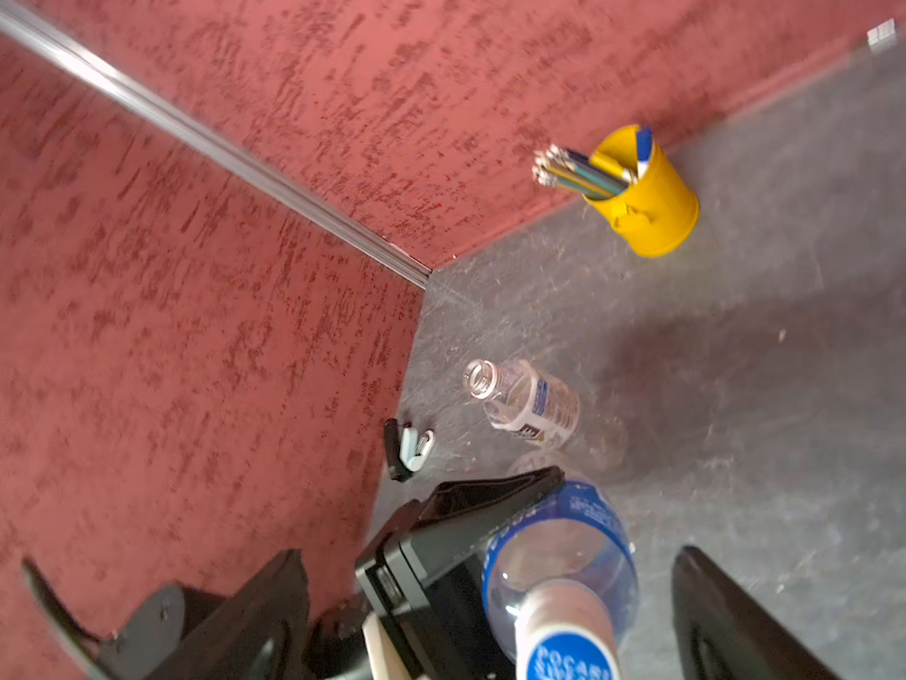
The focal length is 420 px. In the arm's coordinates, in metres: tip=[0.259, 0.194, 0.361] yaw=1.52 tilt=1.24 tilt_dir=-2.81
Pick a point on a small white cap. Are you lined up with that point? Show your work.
Small white cap: at (566, 666)
Spot straight below the gripper: (854, 627)
Offset right in the image ≈ -0.012 m
Offset up in the image ≈ -0.017 m
Image right, in the arm's axes = (cos(yaw), sin(yaw)) = (cos(1.52), sin(1.52)) = (0.051, 0.999)
Image up, in the arm's axes = (-sin(yaw), cos(yaw)) = (-0.999, 0.051)
Move = offset right · image right + offset up · image up = -0.012 · (0.051, 0.999) + (-0.017) · (-0.999, 0.051) = (0.016, -0.013) m
Target = tip + move = (0.259, 0.194) + (0.016, -0.013) = (0.275, 0.181) m
Length of the move = √(0.016² + (-0.013)²) = 0.021 m
Lined up (within 0.02 m)? 0.021 ≥ 0.02, so no
